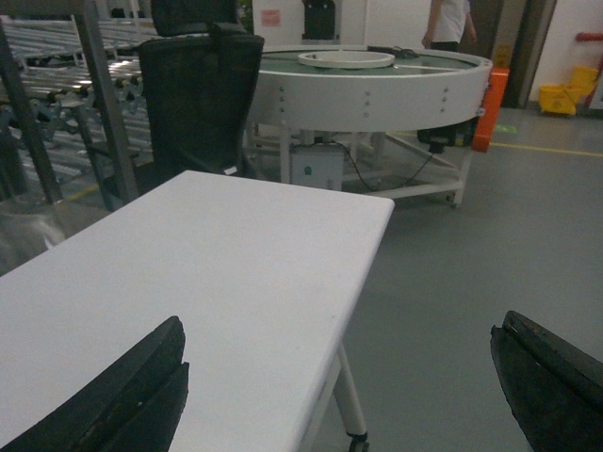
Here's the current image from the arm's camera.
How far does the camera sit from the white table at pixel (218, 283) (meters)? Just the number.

0.528

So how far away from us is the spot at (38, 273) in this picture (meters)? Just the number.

0.547

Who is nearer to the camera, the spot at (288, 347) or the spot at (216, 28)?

spot at (288, 347)

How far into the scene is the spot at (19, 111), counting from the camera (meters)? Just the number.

1.172

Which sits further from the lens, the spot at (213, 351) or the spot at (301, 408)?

spot at (213, 351)

